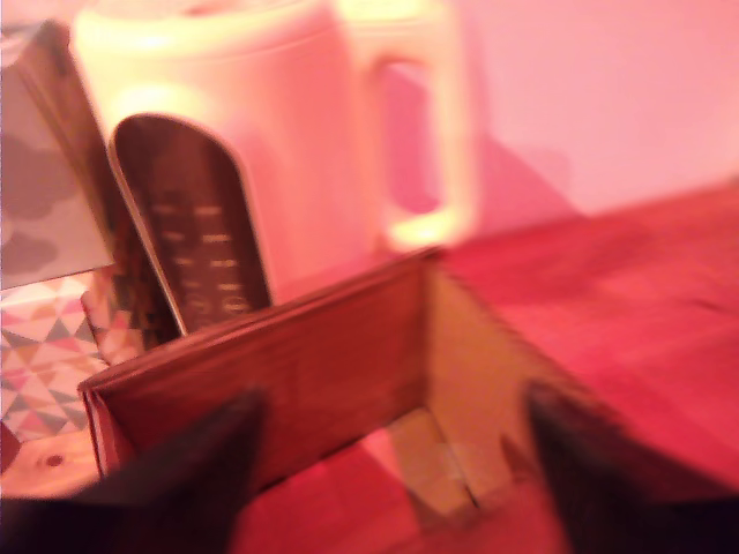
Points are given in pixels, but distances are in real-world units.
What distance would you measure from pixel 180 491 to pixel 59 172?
0.885ft

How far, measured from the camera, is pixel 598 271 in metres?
0.47

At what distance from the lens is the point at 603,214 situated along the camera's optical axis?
0.53 metres

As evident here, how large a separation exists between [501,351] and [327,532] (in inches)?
5.64

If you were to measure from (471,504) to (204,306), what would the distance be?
0.19 m

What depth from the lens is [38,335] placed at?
1.072 feet

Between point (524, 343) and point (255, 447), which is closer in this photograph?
point (255, 447)

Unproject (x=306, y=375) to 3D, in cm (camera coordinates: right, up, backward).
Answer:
(-3.2, -4.5, -24.9)

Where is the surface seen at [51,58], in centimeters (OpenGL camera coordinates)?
(-18.5, 12.9, -30.1)

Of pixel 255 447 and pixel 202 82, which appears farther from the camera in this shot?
pixel 202 82

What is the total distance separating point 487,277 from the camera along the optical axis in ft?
1.55

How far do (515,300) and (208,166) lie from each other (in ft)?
0.94

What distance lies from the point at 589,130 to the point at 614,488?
458mm

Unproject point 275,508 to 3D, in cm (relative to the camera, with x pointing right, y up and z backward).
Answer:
(-5.3, -12.4, -28.5)

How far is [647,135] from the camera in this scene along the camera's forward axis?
1.634ft

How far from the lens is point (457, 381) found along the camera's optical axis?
9.91 inches

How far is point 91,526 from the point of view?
65mm

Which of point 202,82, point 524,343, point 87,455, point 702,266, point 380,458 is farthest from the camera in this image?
point 702,266

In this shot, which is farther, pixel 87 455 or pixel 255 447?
pixel 87 455

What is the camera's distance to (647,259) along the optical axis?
0.47 m

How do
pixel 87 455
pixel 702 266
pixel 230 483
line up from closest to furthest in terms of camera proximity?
pixel 230 483, pixel 87 455, pixel 702 266

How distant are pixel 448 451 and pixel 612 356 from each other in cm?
17.5

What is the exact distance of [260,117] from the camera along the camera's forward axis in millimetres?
249
